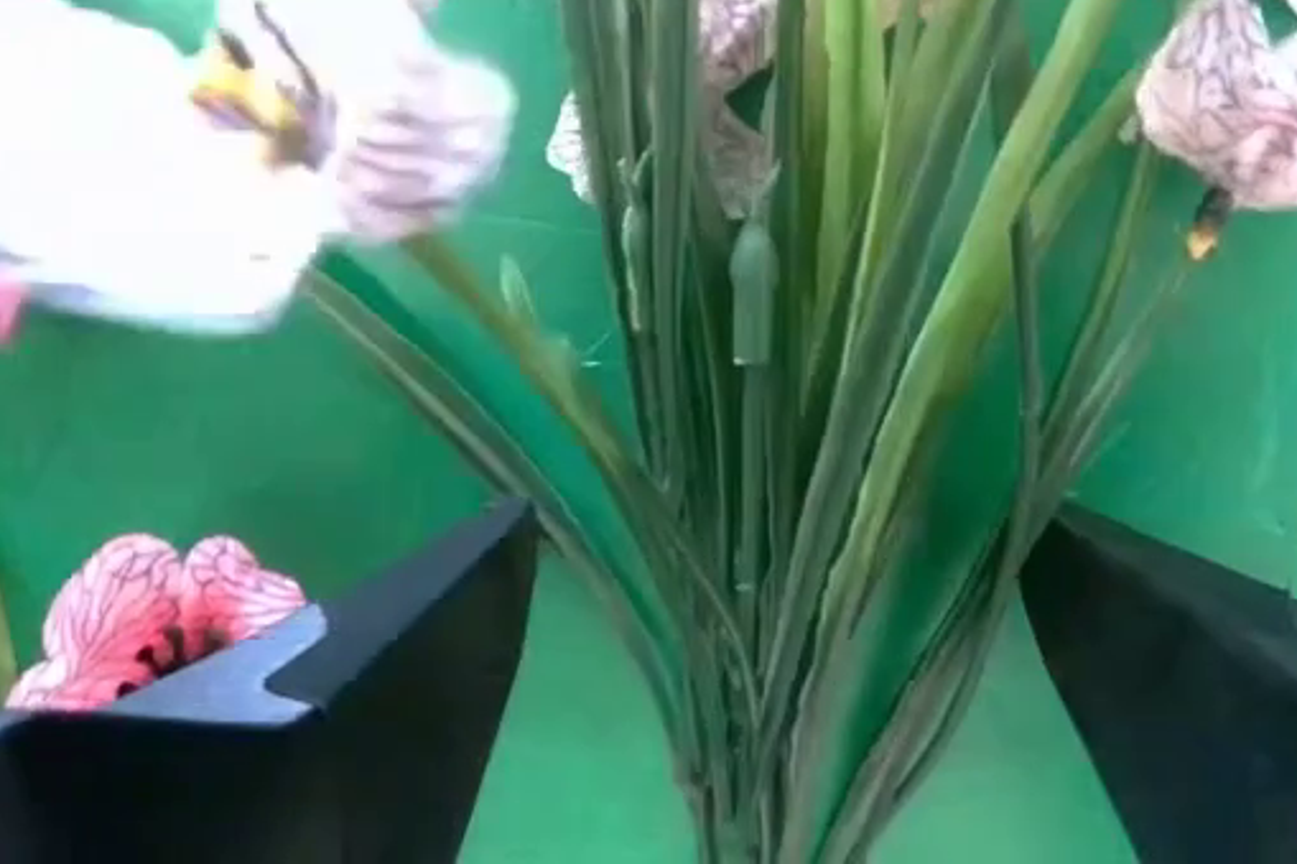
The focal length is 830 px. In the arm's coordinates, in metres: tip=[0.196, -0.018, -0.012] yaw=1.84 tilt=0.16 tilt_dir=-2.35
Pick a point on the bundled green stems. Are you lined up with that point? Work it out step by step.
Bundled green stems: at (801, 406)
Spot straight below the gripper: (801, 538)
Error right in the picture ≈ -0.001 m
Error up in the picture ≈ 0.019 m
Picture right, in the arm's axes = (cos(yaw), sin(yaw)) = (cos(1.84), sin(1.84)) = (-0.266, 0.964)
Picture up, in the arm's axes = (-sin(yaw), cos(yaw)) = (-0.964, -0.266)
Move = error right × picture right + error up × picture up = -0.001 × (-0.266, 0.964) + 0.019 × (-0.964, -0.266) = (-0.018, -0.006) m
Target = tip + move = (0.196, -0.018) + (-0.018, -0.006) = (0.178, -0.024) m
Distance to move = √((-0.018)² + (-0.006)²) = 0.019 m
Lined up (within 0.02 m)? 0.019 < 0.02, so yes
